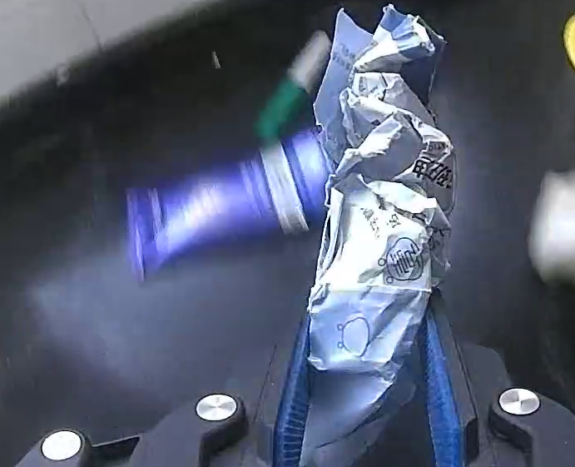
Prompt: Can you tell if the point at <150, 291> is more than 40cm away from the camera? Yes or no?
Response: No.

Prompt: Guess how far the point at <91, 417> is from the lens. I need it in cm.
Response: About 23.8cm.

Prompt: Can you measure the point at <166, 353> to the point at <150, 291> (cm)?
Response: Approximately 3.7cm.

